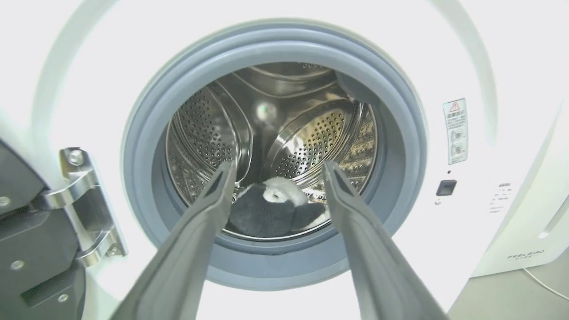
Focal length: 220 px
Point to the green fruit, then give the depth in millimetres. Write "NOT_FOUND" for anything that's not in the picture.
NOT_FOUND
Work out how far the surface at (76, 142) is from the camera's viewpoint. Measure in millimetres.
203
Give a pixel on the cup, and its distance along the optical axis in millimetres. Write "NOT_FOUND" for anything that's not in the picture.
NOT_FOUND
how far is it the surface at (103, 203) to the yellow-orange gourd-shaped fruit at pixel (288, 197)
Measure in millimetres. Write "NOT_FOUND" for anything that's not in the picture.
NOT_FOUND
